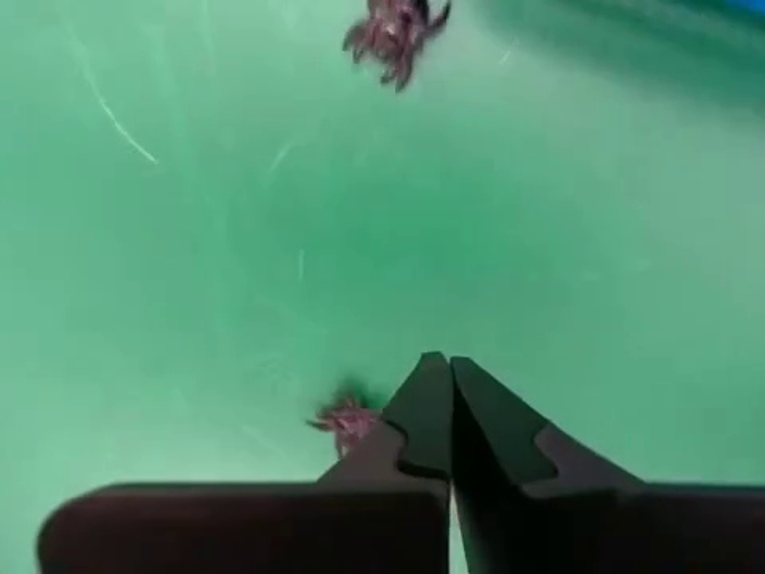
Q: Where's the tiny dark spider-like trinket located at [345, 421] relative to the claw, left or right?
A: In this image, the tiny dark spider-like trinket located at [345, 421] sits on the gripper's left.
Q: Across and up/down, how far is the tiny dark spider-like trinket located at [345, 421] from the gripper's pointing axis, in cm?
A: The sideways and vertical offset from the gripper's axis to the tiny dark spider-like trinket located at [345, 421] is 3.2 centimeters left and 5.7 centimeters down.
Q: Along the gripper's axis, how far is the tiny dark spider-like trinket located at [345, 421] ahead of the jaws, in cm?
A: The approach depth from the fingertips to the tiny dark spider-like trinket located at [345, 421] is about 6.5 centimeters.
